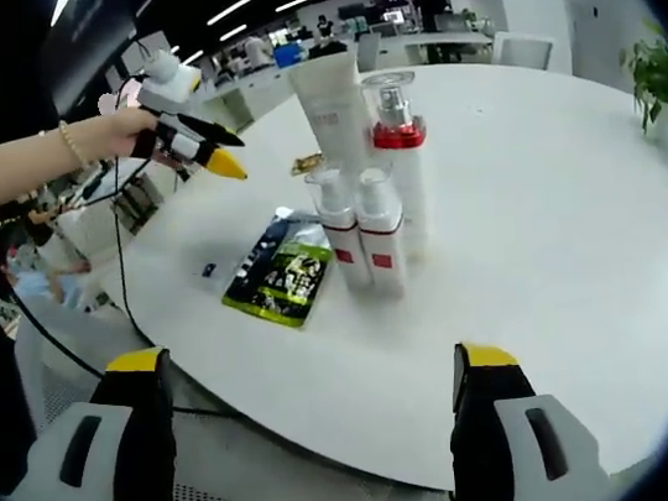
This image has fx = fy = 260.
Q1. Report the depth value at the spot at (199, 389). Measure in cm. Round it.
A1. Roughly 23 cm.

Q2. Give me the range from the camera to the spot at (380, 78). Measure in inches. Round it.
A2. Estimated at 6 in.

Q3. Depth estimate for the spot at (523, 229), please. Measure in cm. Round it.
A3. 23 cm, roughly.

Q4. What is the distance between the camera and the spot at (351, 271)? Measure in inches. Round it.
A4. About 9 in from the camera.

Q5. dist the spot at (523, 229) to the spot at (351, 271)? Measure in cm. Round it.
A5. About 19 cm, straight-line.

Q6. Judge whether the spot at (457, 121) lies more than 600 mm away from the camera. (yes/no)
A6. no

